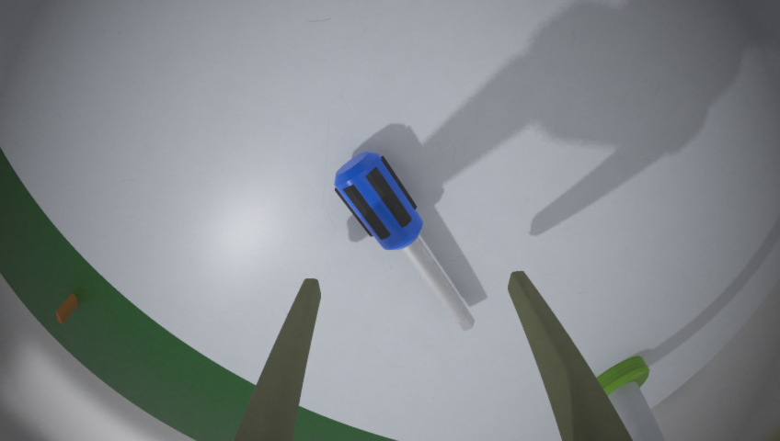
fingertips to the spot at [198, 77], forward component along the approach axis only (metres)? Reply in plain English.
0.025 metres along the approach axis.

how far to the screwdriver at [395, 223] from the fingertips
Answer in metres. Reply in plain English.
My estimate: 0.031 metres.

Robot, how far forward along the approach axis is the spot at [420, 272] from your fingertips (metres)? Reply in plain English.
0.009 metres in the pointing direction.

